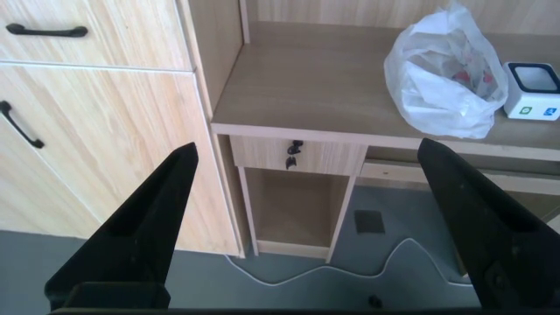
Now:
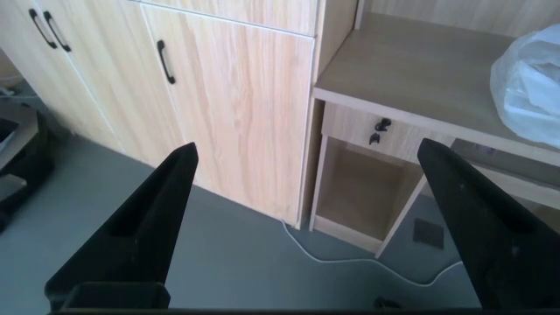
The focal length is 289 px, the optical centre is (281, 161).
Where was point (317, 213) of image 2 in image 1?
[258, 239]
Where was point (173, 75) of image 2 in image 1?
[38, 138]
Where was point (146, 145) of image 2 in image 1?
[36, 216]
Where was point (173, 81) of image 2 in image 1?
[41, 145]
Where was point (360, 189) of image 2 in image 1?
[296, 199]
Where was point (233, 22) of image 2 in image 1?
[90, 68]
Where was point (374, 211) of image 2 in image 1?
[313, 218]
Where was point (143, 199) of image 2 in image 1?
on the gripper
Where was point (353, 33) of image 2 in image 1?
[244, 49]
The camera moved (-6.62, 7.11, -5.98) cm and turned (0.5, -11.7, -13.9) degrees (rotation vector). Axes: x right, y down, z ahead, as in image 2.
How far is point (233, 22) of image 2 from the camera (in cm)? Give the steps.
Match in image 1: (90, 68)
Lens distortion: small
Corrected for the turn = (90, 68) rotated by (-0.5, 11.7, 13.9) degrees = (189, 47)
Disparity in x = 189 - 233 = -44 px
Pixels from centre = 189 - 281 = -92 px
Depth = (focal length * move right - pixels from centre * move ahead) / disparity = (289 * (-6.62) - (-92) * (-5.98)) / (-44) = (-1913.18 - 550.16) / (-44) = -2463.34 / (-44) = 56.0 cm
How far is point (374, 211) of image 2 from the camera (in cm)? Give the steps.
Match in image 1: (313, 218)
Lens distortion: small
Corrected for the turn = (313, 218) rotated by (-0.5, 11.7, 13.9) degrees = (359, 237)
Disparity in y = 237 - 211 = 26 px
Pixels from centre = 237 - 161 = 76 px
Depth = (focal length * move down - pixels from centre * move ahead) / disparity = (289 * 7.11 - 76 * (-5.98)) / 26 = (2054.79 - (-454.48)) / 26 = 2509.27 / 26 = 96.5 cm
